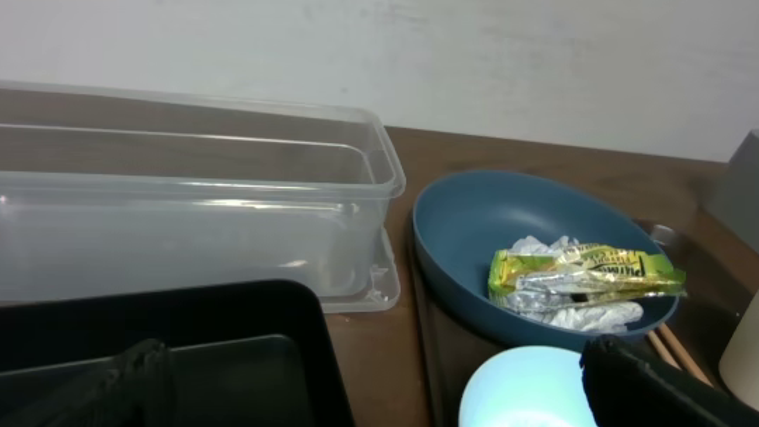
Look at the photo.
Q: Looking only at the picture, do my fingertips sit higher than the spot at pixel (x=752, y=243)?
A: No.
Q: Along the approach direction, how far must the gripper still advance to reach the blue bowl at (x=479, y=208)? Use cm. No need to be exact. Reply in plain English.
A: Approximately 31 cm.
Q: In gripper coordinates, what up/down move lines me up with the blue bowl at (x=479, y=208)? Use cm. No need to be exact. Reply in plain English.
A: It's 12 cm down.
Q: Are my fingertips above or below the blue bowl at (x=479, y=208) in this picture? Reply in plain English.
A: In the picture, the fingertips are below the blue bowl at (x=479, y=208).
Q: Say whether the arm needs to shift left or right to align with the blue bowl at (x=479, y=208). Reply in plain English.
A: Right, judging by the image.
